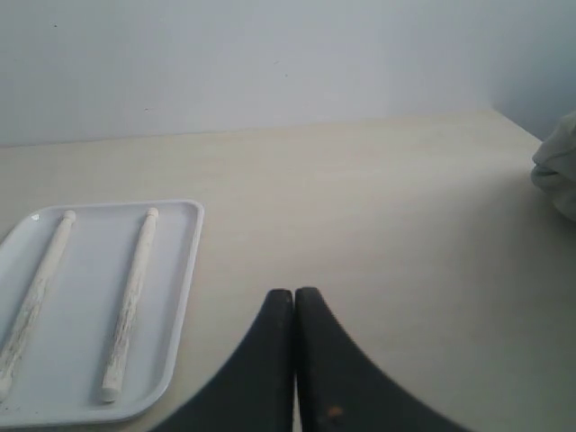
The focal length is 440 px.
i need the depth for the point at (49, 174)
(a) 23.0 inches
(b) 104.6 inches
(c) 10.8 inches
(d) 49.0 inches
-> a
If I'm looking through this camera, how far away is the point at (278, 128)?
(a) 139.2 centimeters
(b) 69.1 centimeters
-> b
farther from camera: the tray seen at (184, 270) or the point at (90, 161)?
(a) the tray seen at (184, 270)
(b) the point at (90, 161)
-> b
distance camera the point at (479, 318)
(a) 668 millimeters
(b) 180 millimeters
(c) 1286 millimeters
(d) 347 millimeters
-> d
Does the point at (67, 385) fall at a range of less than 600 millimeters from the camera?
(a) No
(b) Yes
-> b
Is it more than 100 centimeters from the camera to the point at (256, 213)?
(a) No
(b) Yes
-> a
